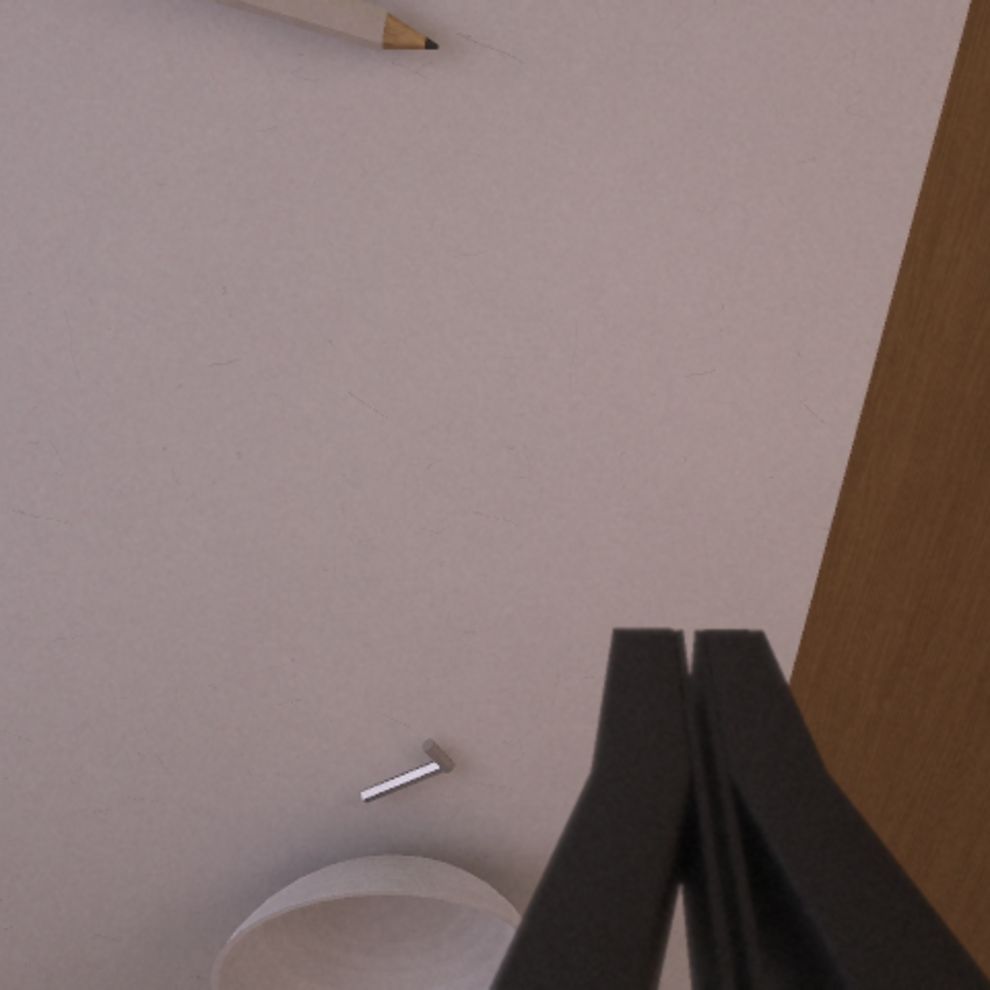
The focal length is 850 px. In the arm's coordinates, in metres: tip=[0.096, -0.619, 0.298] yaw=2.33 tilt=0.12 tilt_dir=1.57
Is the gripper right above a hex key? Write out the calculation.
Hex key: pixel (411, 776)
Spot straight below the gripper: (565, 182)
Error right in the image ≈ -0.069 m
Error up in the image ≈ -0.257 m
Image right, in the arm's axes = (cos(yaw), sin(yaw)) = (cos(2.33), sin(2.33)) = (-0.688, 0.725)
Image up, in the arm's axes = (-sin(yaw), cos(yaw)) = (-0.725, -0.688)
Move = error right × image right + error up × image up = -0.069 × (-0.688, 0.725) + (-0.257) × (-0.725, -0.688) = (0.234, 0.127) m
New position = tip + move = (0.096, -0.619) + (0.234, 0.127) = (0.330, -0.492) m
Length of the move = √(0.234² + 0.127²) = 0.266 m
Lined up (within 0.02 m)? 0.266 ≥ 0.02, so no
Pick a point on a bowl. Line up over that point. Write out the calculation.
Bowl: pixel (372, 931)
Spot straight below the gripper: (565, 182)
Error right in the image ≈ -0.102 m
Error up in the image ≈ -0.380 m
Image right, in the arm's axes = (cos(yaw), sin(yaw)) = (cos(2.33), sin(2.33)) = (-0.688, 0.725)
Image up, in the arm's axes = (-sin(yaw), cos(yaw)) = (-0.725, -0.688)
Move = error right × image right + error up × image up = -0.102 × (-0.688, 0.725) + (-0.380) × (-0.725, -0.688) = (0.346, 0.187) m
New position = tip + move = (0.096, -0.619) + (0.346, 0.187) = (0.442, -0.432) m
Length of the move = √(0.346² + 0.187²) = 0.393 m
Lined up to begin with (within 0.02 m)? 0.393 ≥ 0.02, so no
